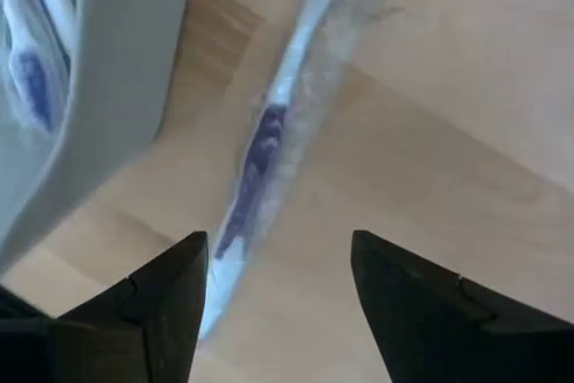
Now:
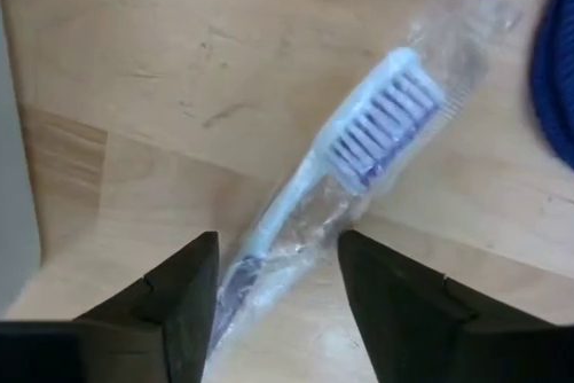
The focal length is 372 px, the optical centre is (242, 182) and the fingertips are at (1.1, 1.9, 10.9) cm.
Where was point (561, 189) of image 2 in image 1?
out of view
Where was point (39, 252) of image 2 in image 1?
[157, 127]
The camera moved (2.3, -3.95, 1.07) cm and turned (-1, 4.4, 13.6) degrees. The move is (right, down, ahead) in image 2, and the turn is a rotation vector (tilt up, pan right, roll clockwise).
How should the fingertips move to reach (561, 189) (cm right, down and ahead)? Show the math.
Match in image 1: out of view, so can't triangulate
Estimated depth: about 9.5 cm
Right of the camera = (x - centre x) * depth / focal length = (561 - 242) * 9.5 / 372 = 8.1 cm
Down from the camera = (y - centre y) * depth / focal length = (189 - 182) * 9.5 / 372 = 0.2 cm
Offset = (right, down, depth) - fingertips = (8.1, 0.2, 9.5) - (1.1, 1.9, 10.9) = (7.0, -1.7, -1.4) cm
If I closed now, would that point be between the fingertips? no
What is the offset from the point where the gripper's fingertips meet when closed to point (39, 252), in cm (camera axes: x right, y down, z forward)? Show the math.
Match in image 1: (157, 127)
Lens distortion: small
With the camera's turn undone = (157, 127) rotated by (1, -4.4, -13.6) degrees = (115, 145)
Disparity in y = 145 - 252 = -107 px
Pixels from centre = 145 - 182 = -37 px
Depth = (focal length * move down - pixels from centre * move ahead) / disparity = (372 * (-3.95) - (-37) * 1.07) / (-107) = (-1469.4 - (-39.59)) / (-107) = -1429.81 / (-107) = 13.4 cm
Right of the camera = (x - centre x) * depth / focal length = (39 - 242) * 13.4 / 372 = -7.3 cm
Down from the camera = (y - centre y) * depth / focal length = (252 - 182) * 13.4 / 372 = 2.5 cm
Offset = (right, down, depth) - fingertips = (-7.3, 2.5, 13.4) - (1.1, 1.9, 10.9) = (-8.4, 0.6, 2.5) cm
If I closed now, would that point be between the fingertips? no
